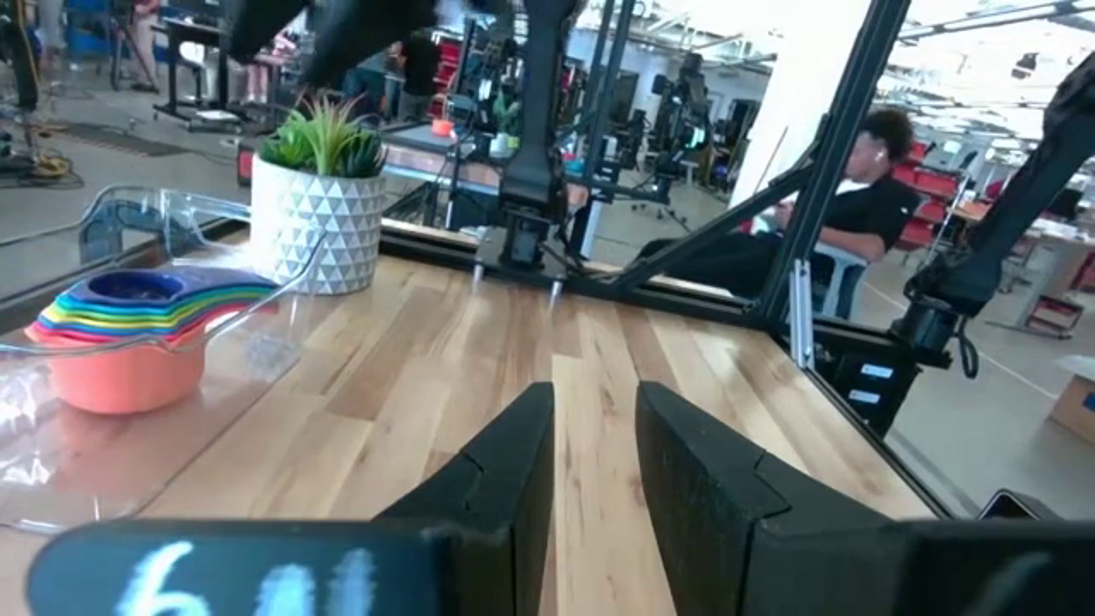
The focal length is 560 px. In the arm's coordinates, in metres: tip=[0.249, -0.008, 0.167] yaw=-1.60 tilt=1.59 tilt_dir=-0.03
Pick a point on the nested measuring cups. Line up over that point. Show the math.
Nested measuring cups: pixel (127, 334)
Spot straight below the gripper: below the picture
Error right in the picture ≈ -0.242 m
Error up in the picture ≈ 0.204 m
Picture right, in the arm's axes = (cos(yaw), sin(yaw)) = (cos(-1.60), sin(-1.60)) = (-0.029, -1.000)
Picture up, in the arm's axes = (-sin(yaw), cos(yaw)) = (1.000, -0.029)
Move = error right · picture right + error up · picture up = -0.242 · (-0.029, -1.000) + 0.204 · (1.000, -0.029) = (0.211, 0.236) m
Target = tip + move = (0.249, -0.008) + (0.211, 0.236) = (0.460, 0.228) m
Length of the move = √(0.211² + 0.236²) = 0.317 m
Lined up before moving (within 0.02 m)? 0.317 ≥ 0.02, so no
